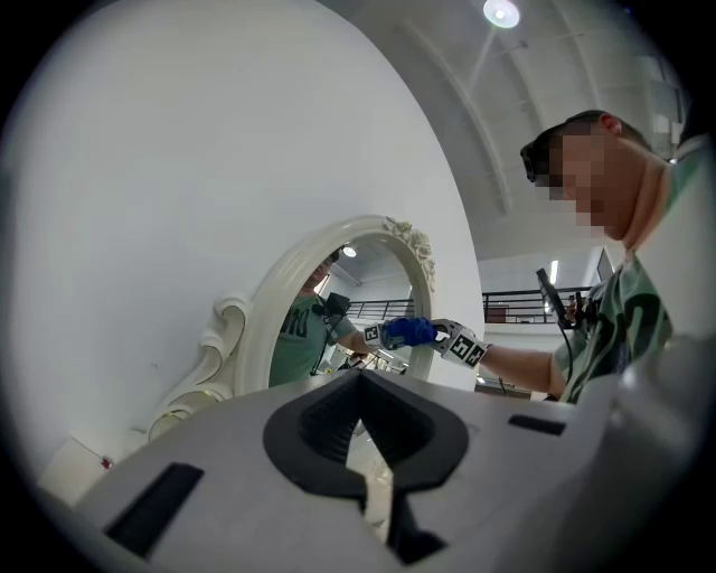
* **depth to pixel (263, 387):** 20.3 cm
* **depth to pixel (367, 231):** 36.8 cm
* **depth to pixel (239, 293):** 21.1 cm
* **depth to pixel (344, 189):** 37.7 cm
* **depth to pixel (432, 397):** 6.8 cm
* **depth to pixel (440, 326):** 48.3 cm
